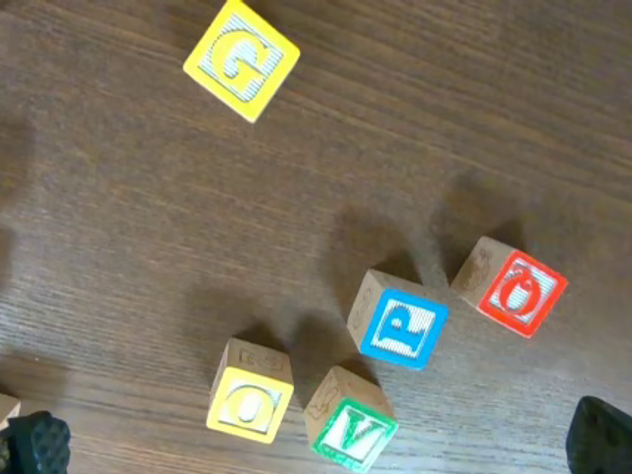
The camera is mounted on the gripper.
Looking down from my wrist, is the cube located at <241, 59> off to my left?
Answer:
Yes.
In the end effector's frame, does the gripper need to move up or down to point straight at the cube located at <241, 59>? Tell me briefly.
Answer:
It's up.
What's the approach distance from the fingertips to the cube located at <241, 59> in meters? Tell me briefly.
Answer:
Roughly 0.112 meters ahead of the tips.
